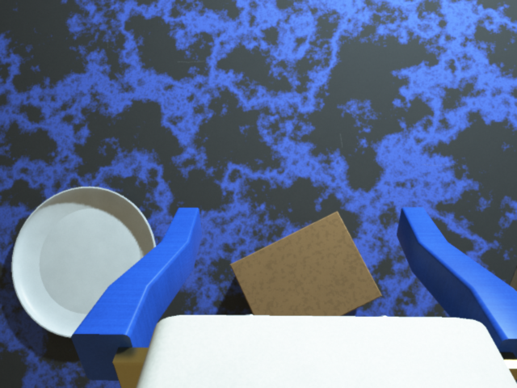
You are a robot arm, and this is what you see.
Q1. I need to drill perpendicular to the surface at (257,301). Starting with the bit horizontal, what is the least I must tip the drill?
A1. about 90°

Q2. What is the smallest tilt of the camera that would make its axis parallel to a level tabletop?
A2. about 81°

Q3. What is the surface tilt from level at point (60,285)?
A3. about 0°

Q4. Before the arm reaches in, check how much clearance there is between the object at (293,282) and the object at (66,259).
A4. about 91mm

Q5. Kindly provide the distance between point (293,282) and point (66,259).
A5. about 269mm

